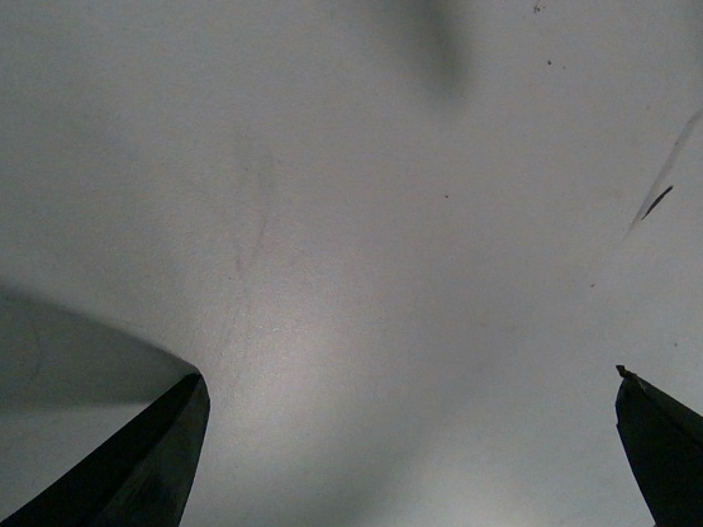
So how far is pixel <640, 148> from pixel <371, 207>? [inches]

Approximately 3.4 inches.

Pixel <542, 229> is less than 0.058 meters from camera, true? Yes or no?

No

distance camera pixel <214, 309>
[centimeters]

Estimated at 9.1 centimeters.

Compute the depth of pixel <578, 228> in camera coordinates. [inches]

The depth is 5.5 inches.

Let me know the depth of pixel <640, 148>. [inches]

Estimated at 5.3 inches.

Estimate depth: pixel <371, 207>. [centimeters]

9.7 centimeters or so.

